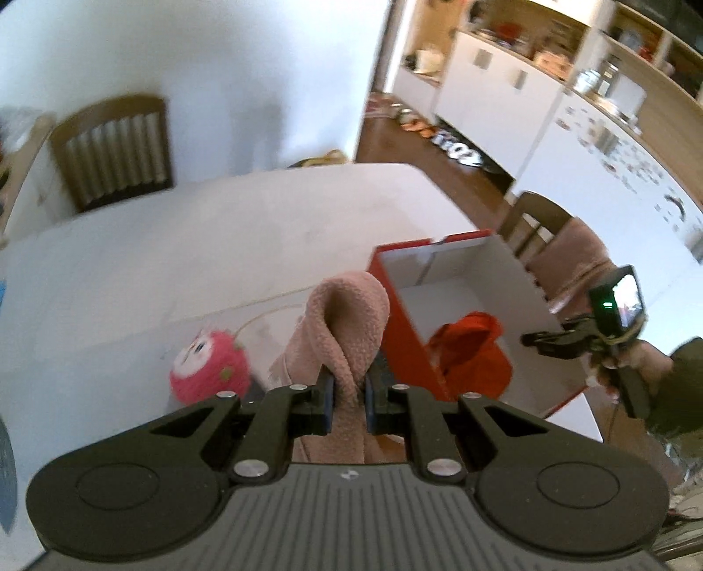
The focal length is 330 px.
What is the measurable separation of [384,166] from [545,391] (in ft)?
1.833

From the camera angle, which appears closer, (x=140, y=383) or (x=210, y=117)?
(x=140, y=383)

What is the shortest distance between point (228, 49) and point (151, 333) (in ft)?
3.319

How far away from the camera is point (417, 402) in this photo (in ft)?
0.297

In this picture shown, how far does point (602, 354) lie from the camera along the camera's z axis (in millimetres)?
286

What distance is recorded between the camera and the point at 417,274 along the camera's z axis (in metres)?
0.475

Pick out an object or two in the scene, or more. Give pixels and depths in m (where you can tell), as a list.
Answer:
- bench [220, 237]: 0.498 m
- plush toy [209, 367]: 0.297 m
- pink cloth [347, 316]
- box [457, 281]: 0.524 m

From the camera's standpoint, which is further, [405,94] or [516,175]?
[405,94]

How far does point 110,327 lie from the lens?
0.372 metres

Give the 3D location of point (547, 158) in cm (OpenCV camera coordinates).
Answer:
(123.1, -83.5, 164.5)

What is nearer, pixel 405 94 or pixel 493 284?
pixel 493 284

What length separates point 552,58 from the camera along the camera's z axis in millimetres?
1422

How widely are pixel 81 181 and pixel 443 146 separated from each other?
93.32 inches

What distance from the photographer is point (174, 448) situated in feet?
0.199

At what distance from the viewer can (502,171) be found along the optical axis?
2.119 metres

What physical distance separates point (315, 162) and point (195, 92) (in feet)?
2.098

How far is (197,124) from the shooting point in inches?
39.89

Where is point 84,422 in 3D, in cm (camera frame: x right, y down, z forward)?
(-33.5, 16.3, 29.0)
